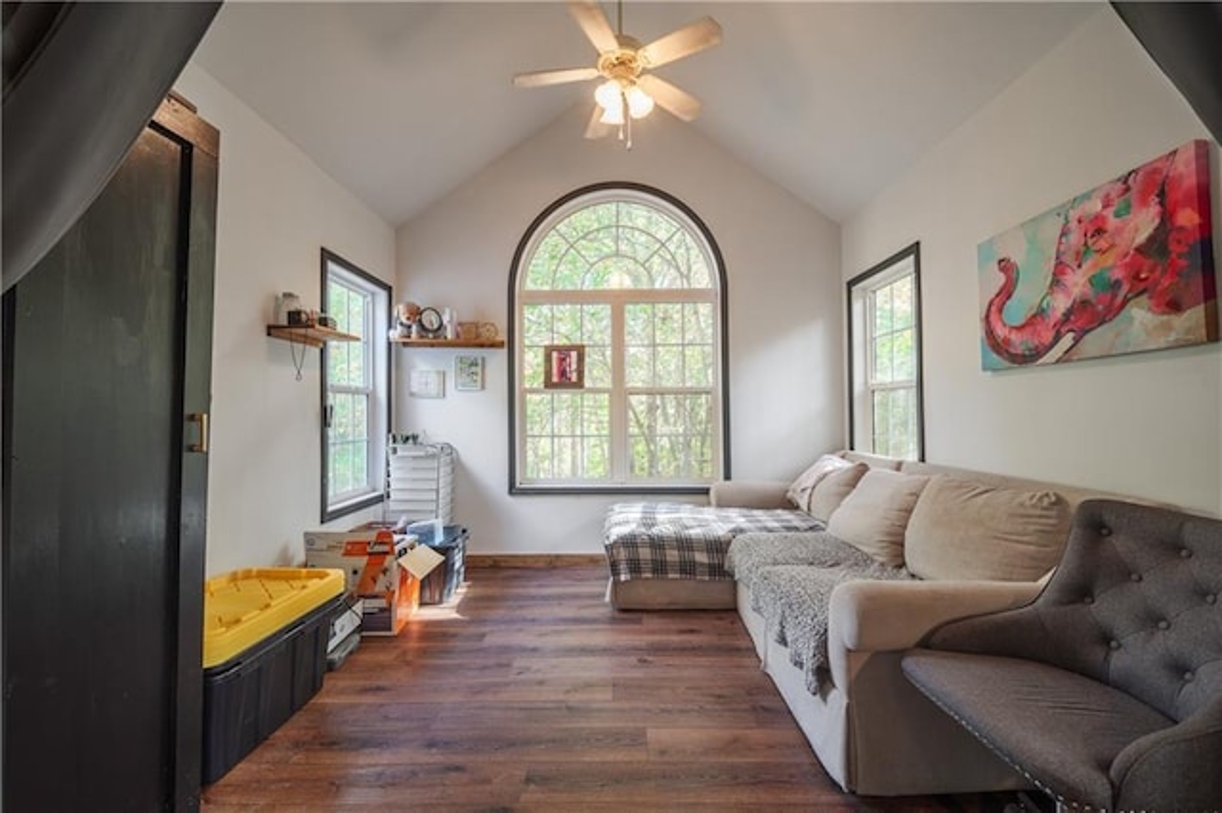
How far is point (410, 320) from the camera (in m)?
3.727
